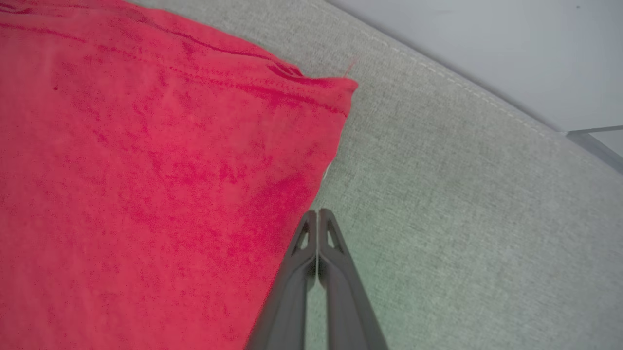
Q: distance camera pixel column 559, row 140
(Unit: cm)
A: Depth: 15.9 centimetres.
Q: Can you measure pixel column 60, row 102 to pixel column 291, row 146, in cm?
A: Somewhere around 12.8 centimetres.
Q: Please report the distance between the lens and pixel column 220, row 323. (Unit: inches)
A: Its depth is about 5.0 inches.
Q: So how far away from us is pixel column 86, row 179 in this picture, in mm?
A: It's 125 millimetres away.
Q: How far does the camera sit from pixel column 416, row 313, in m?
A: Its depth is about 0.139 metres.
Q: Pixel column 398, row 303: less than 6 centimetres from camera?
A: Nope.
